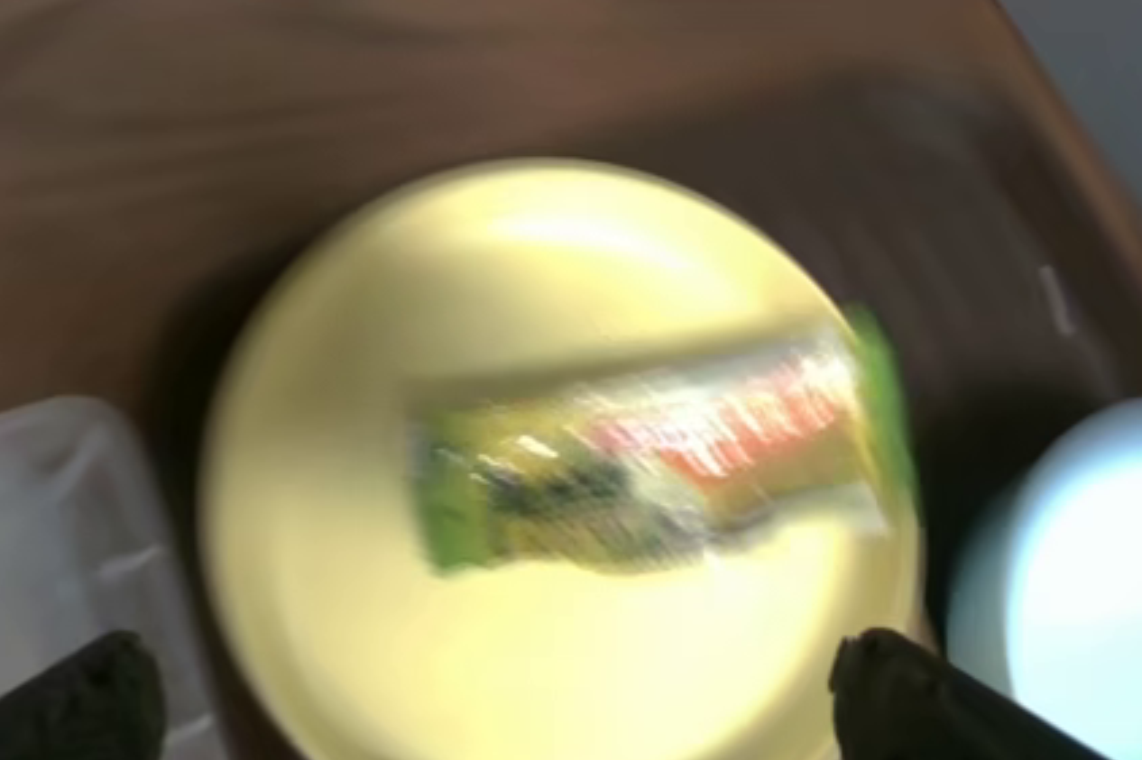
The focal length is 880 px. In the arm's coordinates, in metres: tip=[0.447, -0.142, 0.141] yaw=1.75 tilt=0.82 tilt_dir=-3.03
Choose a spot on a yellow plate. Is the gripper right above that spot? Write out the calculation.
Yellow plate: at (537, 704)
Spot straight below the gripper: (446, 689)
Offset right in the picture ≈ 0.024 m
Offset up in the picture ≈ -0.003 m
Picture right, in the arm's axes = (cos(yaw), sin(yaw)) = (cos(1.75), sin(1.75)) = (-0.178, 0.984)
Picture up, in the arm's axes = (-sin(yaw), cos(yaw)) = (-0.984, -0.178)
Move = offset right × picture right + offset up × picture up = 0.024 × (-0.178, 0.984) + (-0.003) × (-0.984, -0.178) = (-0.001, 0.024) m
New position = tip + move = (0.447, -0.142) + (-0.001, 0.024) = (0.446, -0.118) m
Distance to move = √((-0.001)² + 0.024²) = 0.024 m
Lined up (within 0.02 m)? 0.024 ≥ 0.02, so no
